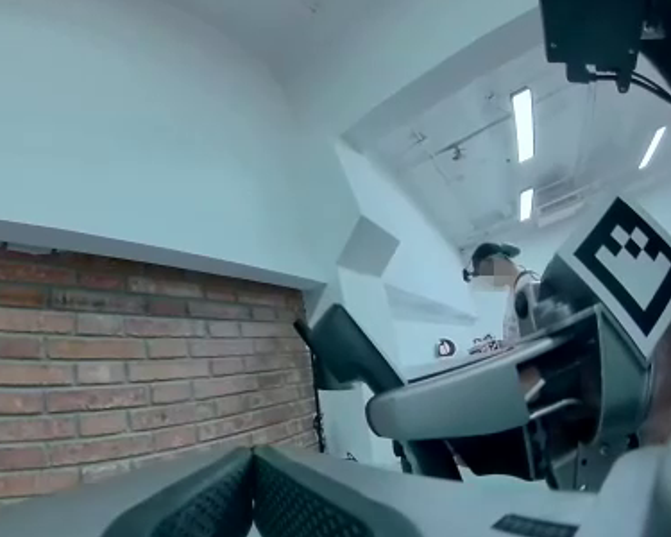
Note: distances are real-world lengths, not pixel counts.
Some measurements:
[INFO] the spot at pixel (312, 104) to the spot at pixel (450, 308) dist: 2.36m.
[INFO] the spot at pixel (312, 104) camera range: 1.45m.
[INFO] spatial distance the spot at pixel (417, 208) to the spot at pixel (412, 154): 0.70m.
